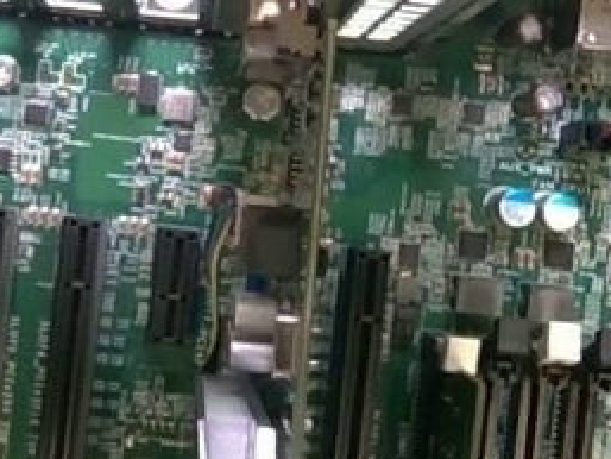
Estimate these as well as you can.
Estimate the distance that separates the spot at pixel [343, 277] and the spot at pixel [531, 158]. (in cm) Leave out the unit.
4.9
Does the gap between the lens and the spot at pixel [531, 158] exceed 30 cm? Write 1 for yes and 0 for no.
0
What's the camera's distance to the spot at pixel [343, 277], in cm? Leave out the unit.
20.8
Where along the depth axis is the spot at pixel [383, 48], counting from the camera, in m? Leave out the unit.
0.207
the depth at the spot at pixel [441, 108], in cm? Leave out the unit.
21.3
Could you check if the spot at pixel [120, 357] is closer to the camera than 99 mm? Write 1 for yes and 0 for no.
0
